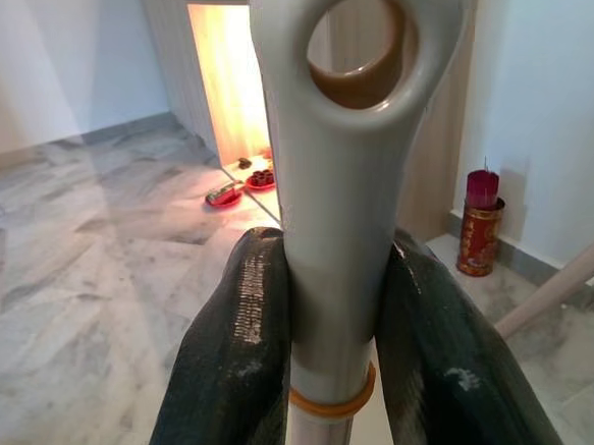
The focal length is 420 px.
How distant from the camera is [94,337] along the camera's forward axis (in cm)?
108.5

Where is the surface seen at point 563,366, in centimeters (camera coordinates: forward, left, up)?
(88.7, -57.6, -31.0)

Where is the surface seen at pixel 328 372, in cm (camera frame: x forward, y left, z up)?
(9.2, -0.7, -3.3)

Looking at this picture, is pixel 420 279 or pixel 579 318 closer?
pixel 420 279

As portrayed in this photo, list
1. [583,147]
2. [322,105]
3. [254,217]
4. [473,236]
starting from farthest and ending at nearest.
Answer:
1. [254,217]
2. [473,236]
3. [583,147]
4. [322,105]

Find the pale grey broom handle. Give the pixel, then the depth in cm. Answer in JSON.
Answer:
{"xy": [340, 190], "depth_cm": 6.3}

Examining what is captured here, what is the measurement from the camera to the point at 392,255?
0.080 m

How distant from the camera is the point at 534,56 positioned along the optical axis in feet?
2.944

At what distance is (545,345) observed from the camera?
92.8 cm

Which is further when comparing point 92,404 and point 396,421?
point 92,404

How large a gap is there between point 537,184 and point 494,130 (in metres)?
0.172

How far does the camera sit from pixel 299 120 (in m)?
0.060

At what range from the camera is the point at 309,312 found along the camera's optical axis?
0.081 meters

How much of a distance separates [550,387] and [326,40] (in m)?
0.859

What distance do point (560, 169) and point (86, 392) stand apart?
1198 millimetres

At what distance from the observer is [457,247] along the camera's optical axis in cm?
124.4

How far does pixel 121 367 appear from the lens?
998 millimetres
